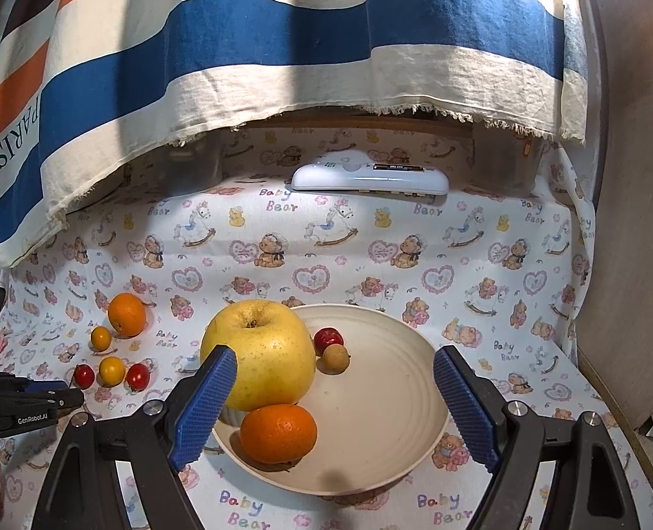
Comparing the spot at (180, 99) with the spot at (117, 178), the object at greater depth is the spot at (117, 178).
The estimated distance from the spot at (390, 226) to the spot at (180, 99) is 21 centimetres.
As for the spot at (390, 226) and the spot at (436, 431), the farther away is the spot at (390, 226).
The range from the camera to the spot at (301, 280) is 29 centimetres.
